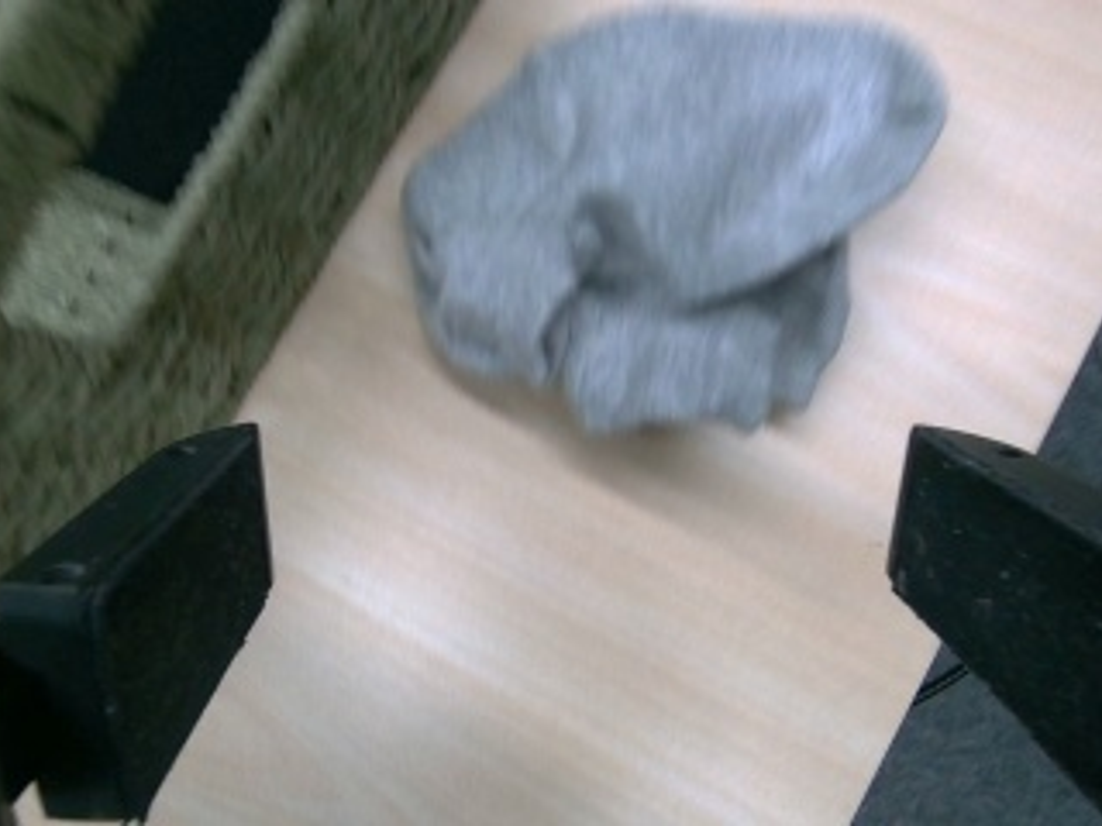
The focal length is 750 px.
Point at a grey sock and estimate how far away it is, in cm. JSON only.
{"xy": [635, 208], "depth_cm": 17.2}
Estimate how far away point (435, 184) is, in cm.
19.7
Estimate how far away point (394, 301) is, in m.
0.21
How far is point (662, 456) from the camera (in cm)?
20.1
